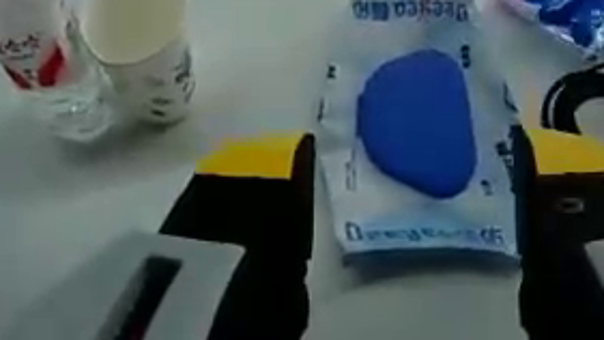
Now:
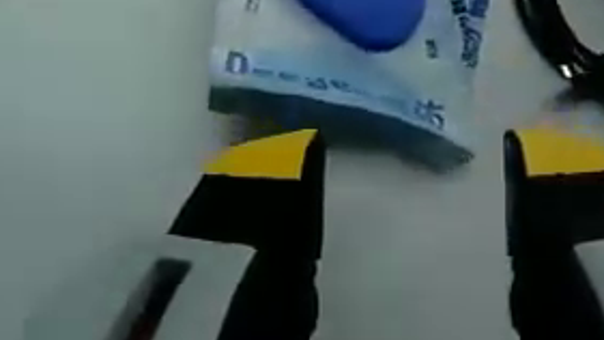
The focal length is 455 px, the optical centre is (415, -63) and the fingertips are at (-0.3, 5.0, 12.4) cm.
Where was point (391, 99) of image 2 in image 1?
[462, 232]
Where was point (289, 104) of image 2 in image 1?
[395, 254]
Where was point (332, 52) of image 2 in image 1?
[416, 207]
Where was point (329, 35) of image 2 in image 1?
[411, 193]
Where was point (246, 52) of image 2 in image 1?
[356, 221]
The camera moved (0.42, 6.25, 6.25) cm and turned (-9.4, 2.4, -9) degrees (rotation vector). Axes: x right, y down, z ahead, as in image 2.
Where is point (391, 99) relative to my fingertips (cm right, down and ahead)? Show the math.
Match in image 1: (462, 232)
Lens distortion: too large to triangulate
Depth ~ 17.1 cm
Right of the camera ~ -1.0 cm
Down from the camera ~ 6.4 cm
From the fingertips = (right, down, depth) - fingertips = (-1.0, 6.4, 17.1) - (-0.3, 5.0, 12.4) = (-0.7, 1.4, 4.7) cm
Is that point where the fingertips would close? no
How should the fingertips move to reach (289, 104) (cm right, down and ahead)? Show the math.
Match in image 1: (395, 254)
Lens distortion: too large to triangulate
Depth ~ 16.0 cm
Right of the camera ~ -4.8 cm
Down from the camera ~ 6.3 cm
From the fingertips = (right, down, depth) - fingertips = (-4.8, 6.3, 16.0) - (-0.3, 5.0, 12.4) = (-4.5, 1.3, 3.6) cm
Is that point where the fingertips would close? no
